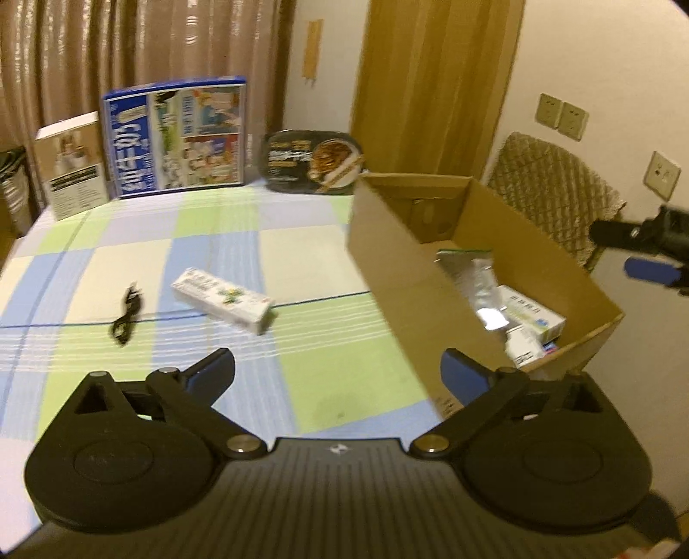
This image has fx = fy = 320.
(1) Does the camera see pixel <203, 429> at a greater distance than pixel <402, 202>?
Solution: No
(2) I need to know which of pixel <470, 346> and pixel <188, 428> is farther from the camera.
Solution: pixel <470, 346>
(3) Camera-to-pixel <165, 224> range (centimeters)? Round it. Digits only.
Solution: 47
(4) Distance between pixel <470, 346> and pixel <402, 202> please
Use centimeters. Round it. Digits only.
Solution: 28
(5) From where this photo was taken, how far away is pixel <494, 188> (centimeters)? Round it. Digits only.
Solution: 84
